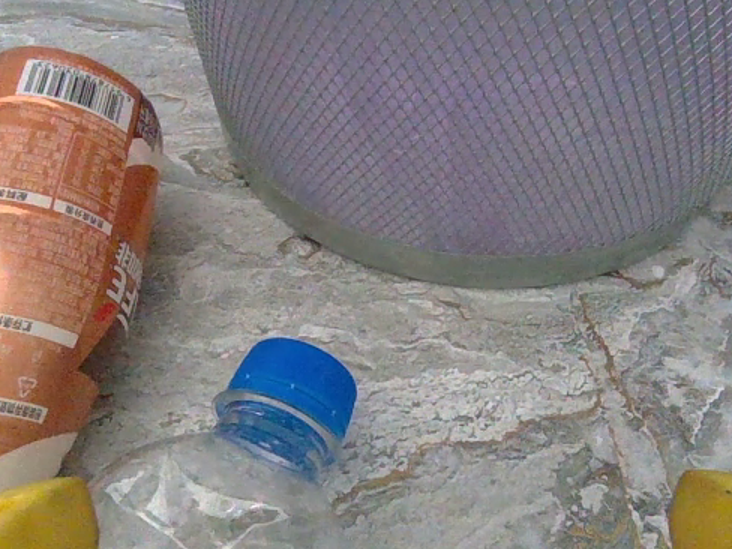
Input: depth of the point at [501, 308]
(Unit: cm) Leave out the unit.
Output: 19.0
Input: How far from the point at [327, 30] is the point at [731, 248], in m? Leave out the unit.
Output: 0.163
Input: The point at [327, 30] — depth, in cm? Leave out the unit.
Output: 13.6
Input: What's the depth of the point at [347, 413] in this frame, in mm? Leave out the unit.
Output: 138
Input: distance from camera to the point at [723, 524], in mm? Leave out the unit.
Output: 80
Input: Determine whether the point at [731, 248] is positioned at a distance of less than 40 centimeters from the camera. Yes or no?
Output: Yes.
